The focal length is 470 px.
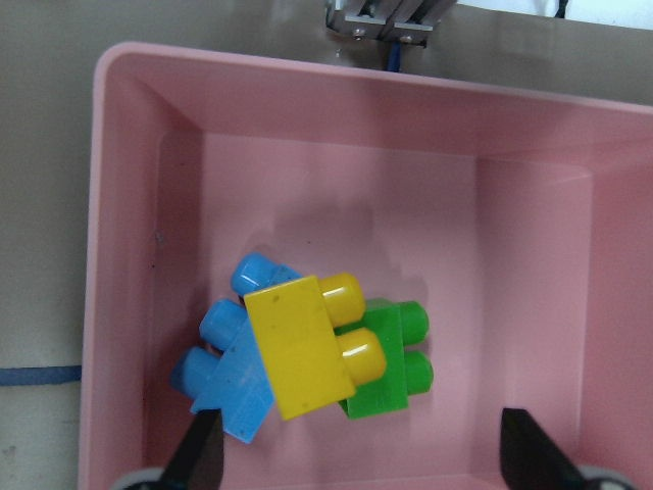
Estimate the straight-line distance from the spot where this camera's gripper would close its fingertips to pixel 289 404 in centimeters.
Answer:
8.5

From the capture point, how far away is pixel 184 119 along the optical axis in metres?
0.267

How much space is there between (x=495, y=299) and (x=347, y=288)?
0.451 feet

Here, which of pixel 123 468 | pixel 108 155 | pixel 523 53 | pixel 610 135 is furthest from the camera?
pixel 523 53

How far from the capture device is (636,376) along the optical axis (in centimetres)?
30.4

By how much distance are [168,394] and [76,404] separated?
5.3 cm

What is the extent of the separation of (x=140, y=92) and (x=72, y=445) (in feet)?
0.686

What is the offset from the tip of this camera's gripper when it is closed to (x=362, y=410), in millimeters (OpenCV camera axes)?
(7, 38, 116)

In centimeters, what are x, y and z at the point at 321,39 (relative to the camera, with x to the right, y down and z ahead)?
(-0.5, -13.3, 30.4)

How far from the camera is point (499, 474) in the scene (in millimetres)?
333

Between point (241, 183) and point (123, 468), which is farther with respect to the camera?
point (241, 183)

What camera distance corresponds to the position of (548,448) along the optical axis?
11.9 centimetres

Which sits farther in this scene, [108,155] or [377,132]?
[377,132]

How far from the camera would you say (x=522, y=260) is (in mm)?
336

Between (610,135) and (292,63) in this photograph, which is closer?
(292,63)

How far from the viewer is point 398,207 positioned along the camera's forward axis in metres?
0.315

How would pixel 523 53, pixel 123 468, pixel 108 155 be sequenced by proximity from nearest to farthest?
pixel 108 155 < pixel 123 468 < pixel 523 53

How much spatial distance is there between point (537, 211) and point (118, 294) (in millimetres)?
277

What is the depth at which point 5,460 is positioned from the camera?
0.893 feet

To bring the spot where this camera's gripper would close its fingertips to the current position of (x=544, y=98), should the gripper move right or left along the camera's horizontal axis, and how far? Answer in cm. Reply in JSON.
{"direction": "right", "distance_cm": 8.9}

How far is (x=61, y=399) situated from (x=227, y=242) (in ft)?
0.437

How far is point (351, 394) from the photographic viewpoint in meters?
0.242

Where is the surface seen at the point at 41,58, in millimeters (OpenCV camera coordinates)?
(-166, -109, 273)

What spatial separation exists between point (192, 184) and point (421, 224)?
151mm

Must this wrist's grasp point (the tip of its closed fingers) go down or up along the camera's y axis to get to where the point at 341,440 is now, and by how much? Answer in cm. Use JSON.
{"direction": "down", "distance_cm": 7.0}

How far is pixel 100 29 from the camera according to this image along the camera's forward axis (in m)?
0.278

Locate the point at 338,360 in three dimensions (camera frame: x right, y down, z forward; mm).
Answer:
(5, 58, 241)
